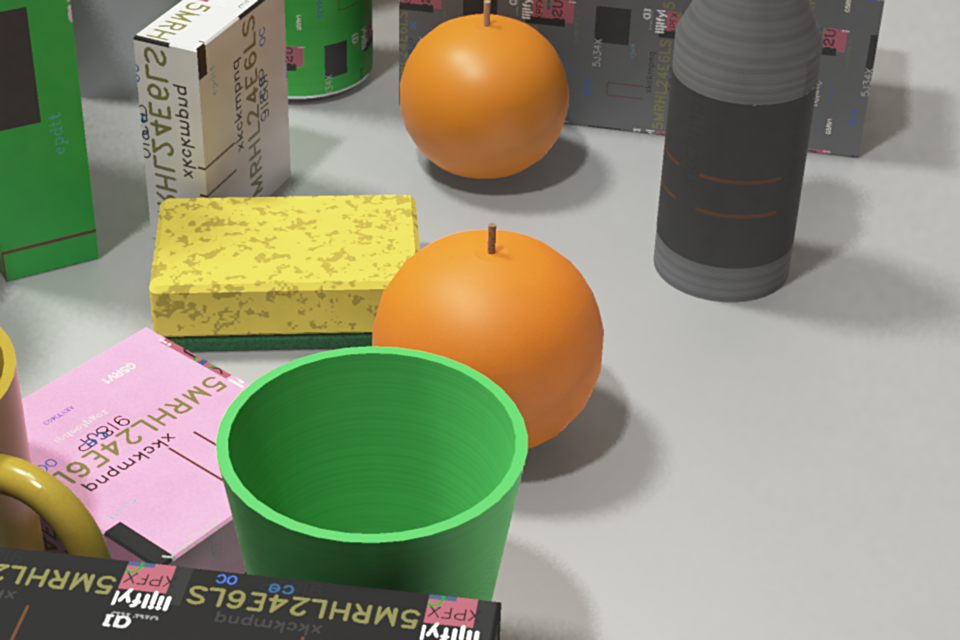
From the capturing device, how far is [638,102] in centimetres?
76.0

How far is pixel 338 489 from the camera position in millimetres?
508

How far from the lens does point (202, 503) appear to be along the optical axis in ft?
1.700

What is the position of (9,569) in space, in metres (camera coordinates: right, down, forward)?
(-0.113, 0.060, 0.435)

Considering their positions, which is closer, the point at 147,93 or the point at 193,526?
the point at 193,526

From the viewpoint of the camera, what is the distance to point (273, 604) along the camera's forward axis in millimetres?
428

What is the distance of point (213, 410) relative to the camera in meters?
0.553

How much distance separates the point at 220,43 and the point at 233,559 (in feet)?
0.693

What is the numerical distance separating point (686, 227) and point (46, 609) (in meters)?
0.307

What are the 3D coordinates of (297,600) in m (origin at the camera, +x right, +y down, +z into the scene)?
(-0.043, 0.067, 0.429)

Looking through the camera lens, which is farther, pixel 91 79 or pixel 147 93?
pixel 91 79

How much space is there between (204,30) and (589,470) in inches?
8.33

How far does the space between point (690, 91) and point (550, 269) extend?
104mm

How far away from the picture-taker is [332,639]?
0.419 metres

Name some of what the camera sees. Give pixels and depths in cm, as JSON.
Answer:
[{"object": "sponge", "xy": [277, 269], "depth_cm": 62.6}]

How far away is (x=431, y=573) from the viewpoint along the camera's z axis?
1.450 ft

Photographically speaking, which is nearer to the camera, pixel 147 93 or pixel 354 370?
pixel 354 370

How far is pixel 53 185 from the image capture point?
65.1cm
